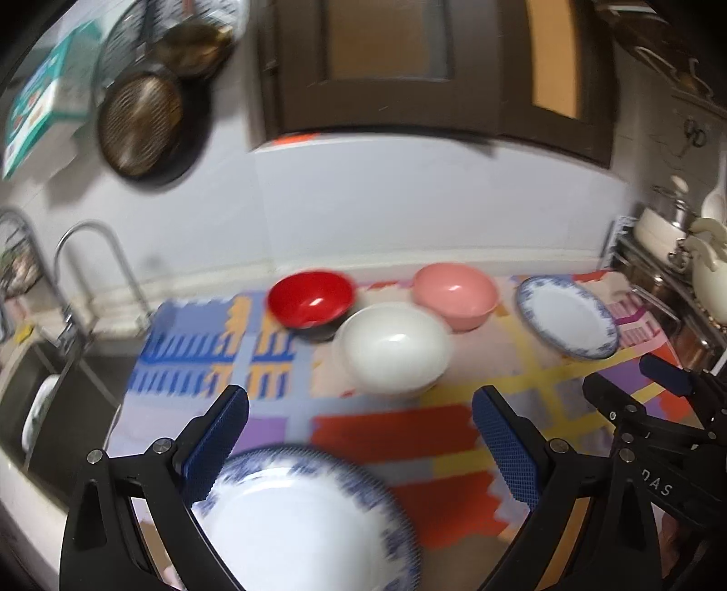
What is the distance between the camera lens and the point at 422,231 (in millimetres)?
433

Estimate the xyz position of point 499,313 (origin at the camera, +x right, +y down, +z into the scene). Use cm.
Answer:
(22.1, 0.7, 40.5)

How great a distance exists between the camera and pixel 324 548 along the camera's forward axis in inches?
6.66

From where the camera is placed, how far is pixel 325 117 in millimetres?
341

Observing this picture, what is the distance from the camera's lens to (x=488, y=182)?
0.380 m

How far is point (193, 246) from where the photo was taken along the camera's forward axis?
1.338ft

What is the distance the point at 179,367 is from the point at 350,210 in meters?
0.349

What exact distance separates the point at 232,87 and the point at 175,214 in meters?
0.222

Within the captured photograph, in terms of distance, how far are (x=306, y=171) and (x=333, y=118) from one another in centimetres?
9.4

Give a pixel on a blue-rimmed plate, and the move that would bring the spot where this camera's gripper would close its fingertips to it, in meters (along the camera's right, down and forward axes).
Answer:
[309,522], offset (-0.044, 0.149, 0.057)

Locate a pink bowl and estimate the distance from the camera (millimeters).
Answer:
(453, 294), 419 millimeters

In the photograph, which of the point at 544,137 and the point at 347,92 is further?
the point at 544,137

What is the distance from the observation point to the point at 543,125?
0.360 metres

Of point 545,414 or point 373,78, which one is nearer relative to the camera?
point 545,414

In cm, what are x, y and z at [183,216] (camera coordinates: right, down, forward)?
(-28.7, -15.1, 37.0)

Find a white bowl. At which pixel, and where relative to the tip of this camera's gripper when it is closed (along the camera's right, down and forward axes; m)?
(392, 348), offset (0.042, 0.015, 0.222)

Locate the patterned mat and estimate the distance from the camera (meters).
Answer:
(395, 432), 0.271 meters

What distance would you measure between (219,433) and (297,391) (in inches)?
9.56

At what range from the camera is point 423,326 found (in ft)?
1.097

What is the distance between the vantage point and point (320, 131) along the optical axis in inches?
14.14

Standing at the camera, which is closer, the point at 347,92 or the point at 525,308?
the point at 347,92

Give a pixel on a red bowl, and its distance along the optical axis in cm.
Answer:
[311,298], 40.4 cm
